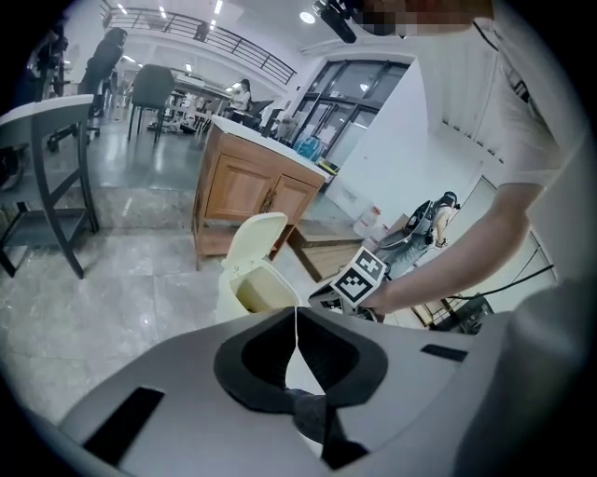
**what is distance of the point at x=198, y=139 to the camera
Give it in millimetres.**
I'd say 1756 mm.

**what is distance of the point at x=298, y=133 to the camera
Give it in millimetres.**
I'd say 4208 mm.

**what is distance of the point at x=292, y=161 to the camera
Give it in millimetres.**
I'd say 580 mm.

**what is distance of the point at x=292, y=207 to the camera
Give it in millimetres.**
I'd say 807 mm.

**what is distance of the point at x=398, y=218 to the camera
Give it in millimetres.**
I'd say 2227 mm.

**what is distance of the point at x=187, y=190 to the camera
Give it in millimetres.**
I'd say 754 mm.

